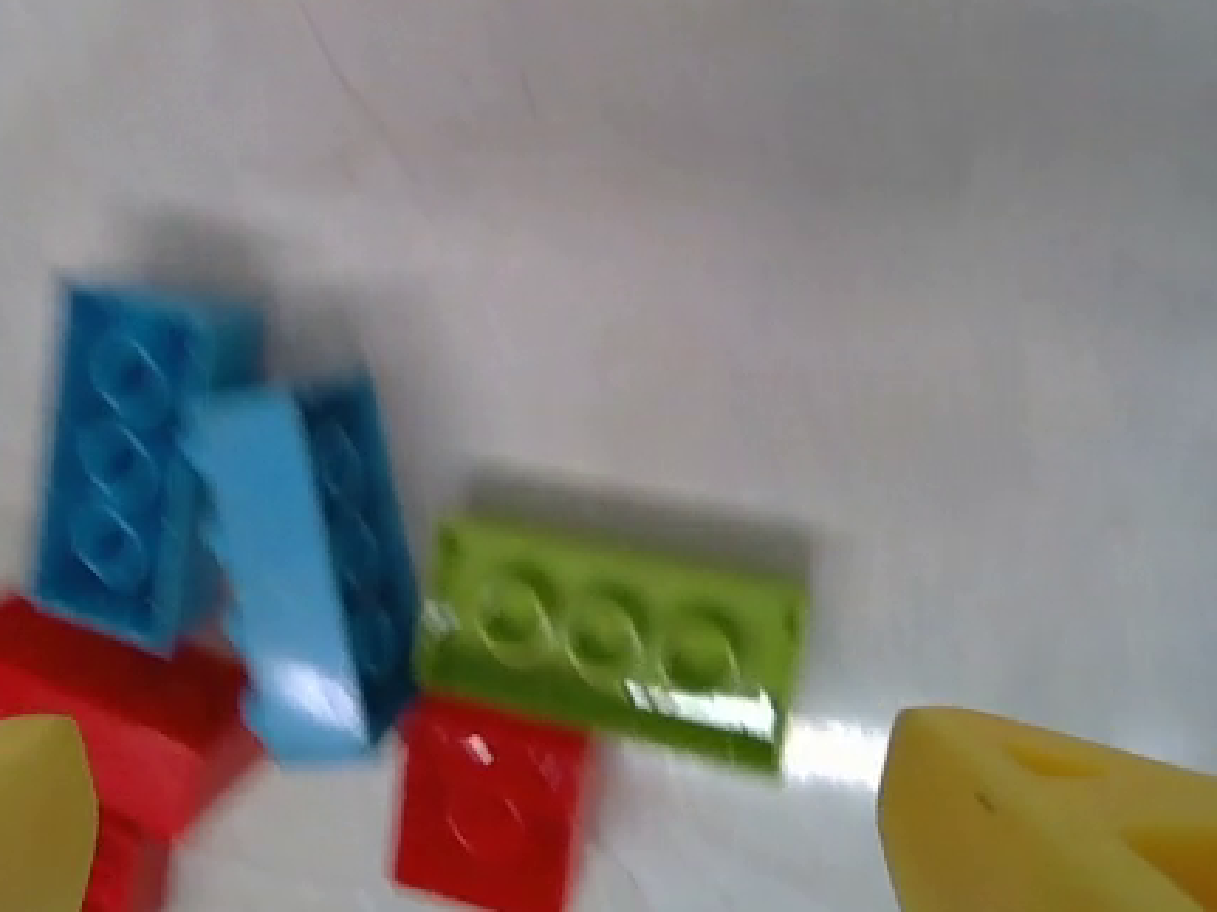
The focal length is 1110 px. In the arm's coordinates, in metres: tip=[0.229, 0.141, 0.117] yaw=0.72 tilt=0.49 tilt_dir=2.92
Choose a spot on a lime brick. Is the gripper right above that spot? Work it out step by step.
Lime brick: pixel (616, 636)
Spot straight below the gripper: (662, 513)
Error right in the image ≈ -0.006 m
Error up in the image ≈ -0.020 m
Image right, in the arm's axes = (cos(yaw), sin(yaw)) = (cos(0.72), sin(0.72)) = (0.752, 0.659)
Image up, in the arm's axes = (-sin(yaw), cos(yaw)) = (-0.659, 0.752)
Move = error right × image right + error up × image up = -0.006 × (0.752, 0.659) + (-0.020) × (-0.659, 0.752) = (0.009, -0.019) m
Goal = tip + move = (0.229, 0.141) + (0.009, -0.019) = (0.238, 0.122) m
Length of the move = √(0.009² + (-0.019)²) = 0.021 m
Lined up (within 0.02 m)? 0.021 ≥ 0.02, so no
